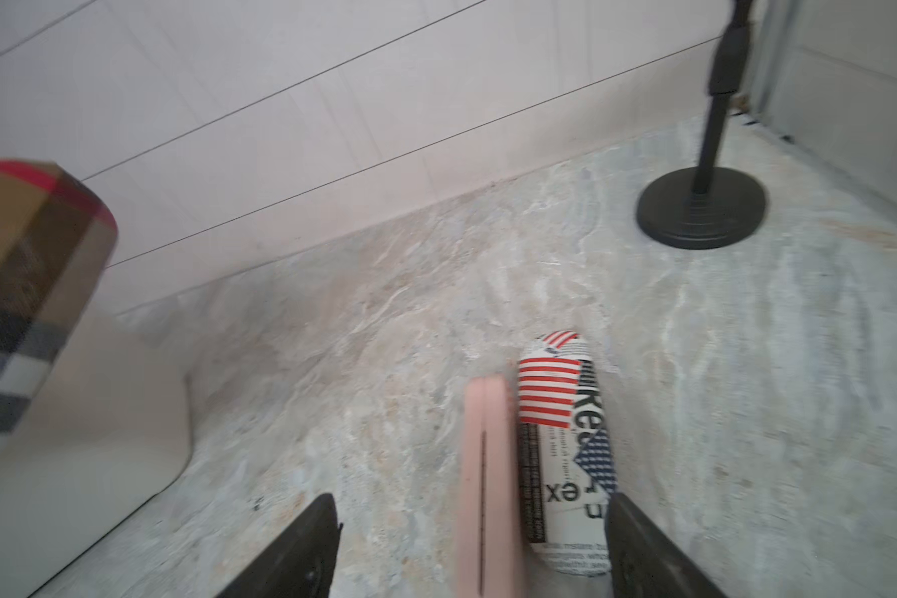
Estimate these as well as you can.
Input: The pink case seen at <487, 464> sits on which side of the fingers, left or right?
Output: right
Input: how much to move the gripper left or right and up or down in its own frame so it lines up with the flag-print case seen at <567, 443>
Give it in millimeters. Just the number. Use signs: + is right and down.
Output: 66, 83
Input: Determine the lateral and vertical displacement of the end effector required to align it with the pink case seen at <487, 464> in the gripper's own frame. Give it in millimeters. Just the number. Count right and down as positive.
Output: 11, 74
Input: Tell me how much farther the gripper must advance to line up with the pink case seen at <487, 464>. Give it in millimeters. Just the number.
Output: 79
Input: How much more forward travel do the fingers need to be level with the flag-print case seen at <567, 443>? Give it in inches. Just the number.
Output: 4.1
